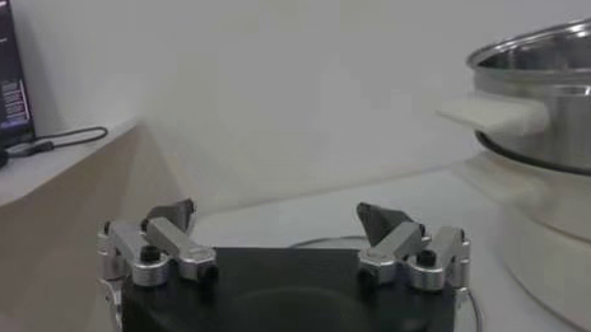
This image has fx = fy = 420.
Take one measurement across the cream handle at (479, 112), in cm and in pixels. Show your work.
Real span ≈ 8.8 cm
Edges: (441, 108), (548, 121)
Apparent span = √((548 − 441)² + (121 − 108)²) = 108 px
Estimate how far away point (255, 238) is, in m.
0.637
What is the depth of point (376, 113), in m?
0.704
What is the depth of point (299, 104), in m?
0.718
